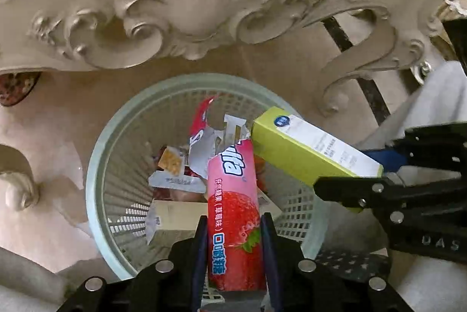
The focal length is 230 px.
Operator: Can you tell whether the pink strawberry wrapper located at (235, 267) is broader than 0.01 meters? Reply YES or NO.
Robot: YES
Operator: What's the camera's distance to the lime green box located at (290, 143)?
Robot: 0.147 meters
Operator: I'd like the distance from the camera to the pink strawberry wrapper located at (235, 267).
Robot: 0.090 meters
